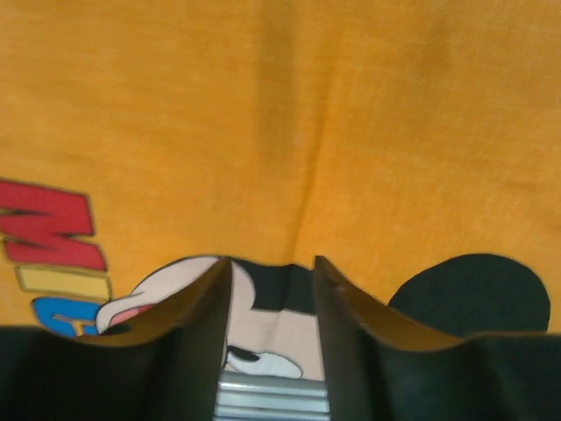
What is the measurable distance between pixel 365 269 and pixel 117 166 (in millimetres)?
182

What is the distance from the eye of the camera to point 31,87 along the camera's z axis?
18.8 centimetres

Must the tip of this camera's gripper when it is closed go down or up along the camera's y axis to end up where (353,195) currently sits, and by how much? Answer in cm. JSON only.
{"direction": "up", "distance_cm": 3.2}

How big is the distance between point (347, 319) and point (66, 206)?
0.223 m

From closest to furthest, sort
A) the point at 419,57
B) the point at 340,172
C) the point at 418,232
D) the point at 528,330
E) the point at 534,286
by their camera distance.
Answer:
the point at 419,57
the point at 340,172
the point at 418,232
the point at 534,286
the point at 528,330

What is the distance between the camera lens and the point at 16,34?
0.174 metres

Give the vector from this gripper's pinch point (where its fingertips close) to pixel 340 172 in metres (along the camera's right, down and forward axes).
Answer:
(0.040, -0.045, 0.058)

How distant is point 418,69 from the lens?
173mm

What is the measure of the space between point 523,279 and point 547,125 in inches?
4.62

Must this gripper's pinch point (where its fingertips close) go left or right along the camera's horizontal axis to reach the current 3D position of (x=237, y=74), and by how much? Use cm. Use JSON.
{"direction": "left", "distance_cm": 1.9}

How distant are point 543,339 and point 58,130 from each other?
23.8 cm

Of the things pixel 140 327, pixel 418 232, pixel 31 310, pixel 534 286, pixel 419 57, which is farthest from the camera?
pixel 31 310

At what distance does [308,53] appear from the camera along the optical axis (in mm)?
172

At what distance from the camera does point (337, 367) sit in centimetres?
9.0

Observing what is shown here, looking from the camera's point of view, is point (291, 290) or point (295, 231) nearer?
point (295, 231)

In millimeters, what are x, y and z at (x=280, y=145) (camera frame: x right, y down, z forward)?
(0, -40, 199)

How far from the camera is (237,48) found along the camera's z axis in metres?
0.172

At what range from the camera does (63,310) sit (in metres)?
0.295

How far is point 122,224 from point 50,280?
0.315ft

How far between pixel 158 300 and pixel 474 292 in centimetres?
24.6

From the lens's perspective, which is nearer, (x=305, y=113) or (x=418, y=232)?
(x=305, y=113)

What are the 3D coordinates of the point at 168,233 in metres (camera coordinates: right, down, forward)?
(-0.078, 0.014, 0.240)

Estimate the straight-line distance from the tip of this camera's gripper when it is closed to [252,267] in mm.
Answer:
107

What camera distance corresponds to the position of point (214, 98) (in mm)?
186

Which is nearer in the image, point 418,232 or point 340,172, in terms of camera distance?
point 340,172

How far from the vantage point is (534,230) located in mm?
222

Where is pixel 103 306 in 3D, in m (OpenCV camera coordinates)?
(-0.149, 0.079, 0.288)
